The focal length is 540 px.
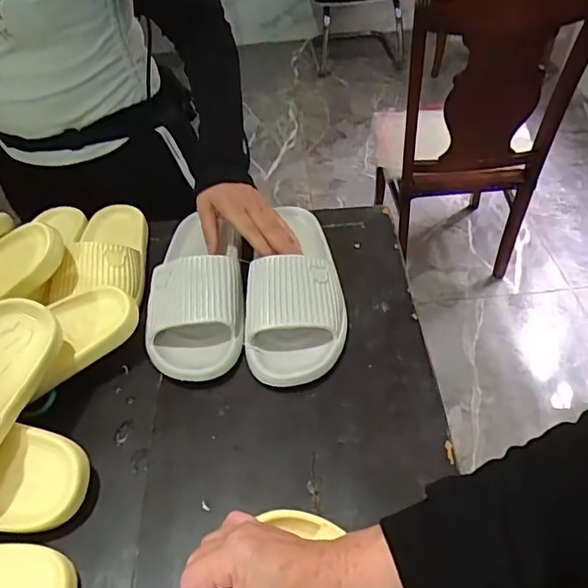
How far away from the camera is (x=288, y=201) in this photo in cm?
236.6

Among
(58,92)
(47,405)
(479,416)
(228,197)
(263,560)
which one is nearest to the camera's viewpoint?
(263,560)

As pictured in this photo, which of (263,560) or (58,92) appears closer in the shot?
(263,560)

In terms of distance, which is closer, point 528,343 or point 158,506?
point 158,506

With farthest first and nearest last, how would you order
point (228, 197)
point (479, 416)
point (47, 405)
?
point (479, 416)
point (228, 197)
point (47, 405)

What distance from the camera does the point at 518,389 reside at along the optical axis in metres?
1.629

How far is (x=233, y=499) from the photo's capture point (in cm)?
47.7

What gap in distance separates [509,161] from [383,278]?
3.586ft

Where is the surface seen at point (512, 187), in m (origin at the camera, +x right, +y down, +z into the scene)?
(0.659, -0.323, 1.641)

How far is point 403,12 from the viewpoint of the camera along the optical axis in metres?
2.594

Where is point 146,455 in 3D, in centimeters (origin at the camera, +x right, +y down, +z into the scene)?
(-14.0, 15.3, 51.5)

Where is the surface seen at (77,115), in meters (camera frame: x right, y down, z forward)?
(-0.307, -0.253, 0.771)

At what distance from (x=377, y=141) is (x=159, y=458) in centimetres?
135.1

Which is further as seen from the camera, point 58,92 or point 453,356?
point 453,356

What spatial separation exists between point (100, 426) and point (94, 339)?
88 mm

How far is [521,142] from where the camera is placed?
1545 mm

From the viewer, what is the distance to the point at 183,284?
23.30 inches

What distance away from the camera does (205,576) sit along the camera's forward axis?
0.343m

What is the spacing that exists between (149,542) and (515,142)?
146.2cm

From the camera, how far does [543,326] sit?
1.780 m

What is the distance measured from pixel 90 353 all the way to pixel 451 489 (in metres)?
0.372

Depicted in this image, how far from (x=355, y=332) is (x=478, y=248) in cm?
175.0

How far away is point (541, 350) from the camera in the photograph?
1720 mm
